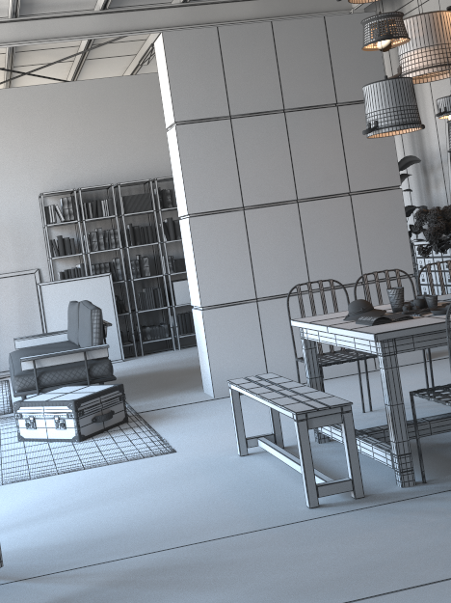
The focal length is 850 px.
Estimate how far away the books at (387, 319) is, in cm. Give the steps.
Opposite edges: (355, 323), (412, 316)
True size ≈ 31.8 cm
Apparent size = √((412 - 355)² + (323 - 316)²) = 57 px
Distance = focal length · true size / apparent size = 850 · 31.8 / 57 = 474.2 cm
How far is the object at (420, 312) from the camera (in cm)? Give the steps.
Opposite edges: (403, 313), (443, 312)
True size ≈ 22.5 cm
Apparent size = √((443 - 403)² + (313 - 312)²) = 40 px
Distance = focal length · true size / apparent size = 850 · 22.5 / 40 = 478.1 cm
